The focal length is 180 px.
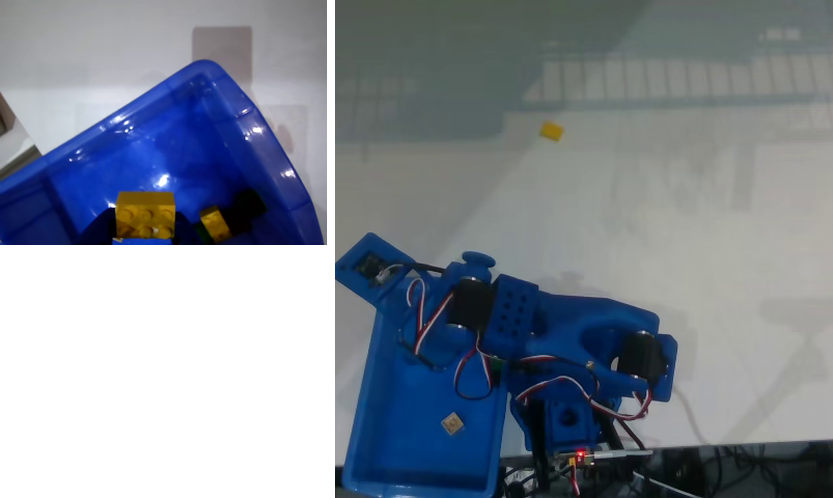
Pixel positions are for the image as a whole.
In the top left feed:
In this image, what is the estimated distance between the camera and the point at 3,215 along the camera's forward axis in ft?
0.463

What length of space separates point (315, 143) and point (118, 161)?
7.02 inches

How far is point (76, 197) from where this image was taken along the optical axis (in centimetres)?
18.9

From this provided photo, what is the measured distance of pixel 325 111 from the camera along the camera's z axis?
14.8 cm

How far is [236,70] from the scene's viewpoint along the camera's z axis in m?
0.158

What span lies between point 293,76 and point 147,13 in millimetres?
142

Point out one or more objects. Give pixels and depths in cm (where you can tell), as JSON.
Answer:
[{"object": "smaller brick", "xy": [216, 221], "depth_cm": 15.3}, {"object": "yellow lego", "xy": [146, 213]}]

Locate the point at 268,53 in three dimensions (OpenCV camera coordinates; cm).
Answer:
(9.1, -6.2, 15.2)

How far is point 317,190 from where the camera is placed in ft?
0.501

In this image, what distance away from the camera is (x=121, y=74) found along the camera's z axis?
175mm

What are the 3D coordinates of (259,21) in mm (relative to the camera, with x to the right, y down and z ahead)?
(83, -89, 152)

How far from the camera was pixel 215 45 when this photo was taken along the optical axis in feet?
0.522

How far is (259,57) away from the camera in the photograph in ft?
0.504

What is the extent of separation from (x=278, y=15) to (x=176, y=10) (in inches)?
3.48
